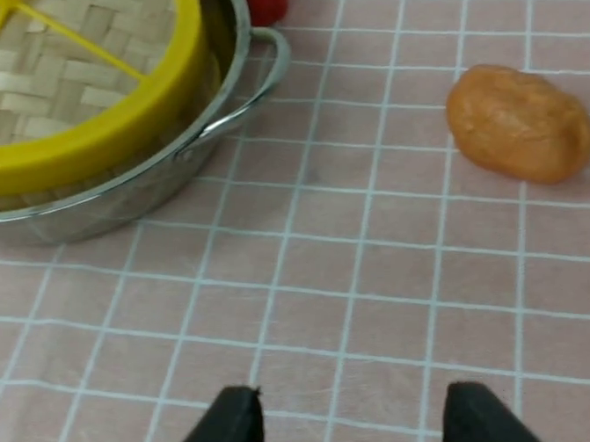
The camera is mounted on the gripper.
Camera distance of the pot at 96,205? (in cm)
The camera is 47 cm from the pot at 96,205.
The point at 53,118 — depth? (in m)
Roughly 0.47 m.
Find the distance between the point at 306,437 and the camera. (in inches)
17 in from the camera.
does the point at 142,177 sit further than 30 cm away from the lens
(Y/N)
Y
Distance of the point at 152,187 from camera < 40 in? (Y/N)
Y
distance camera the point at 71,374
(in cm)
About 47 cm from the camera.
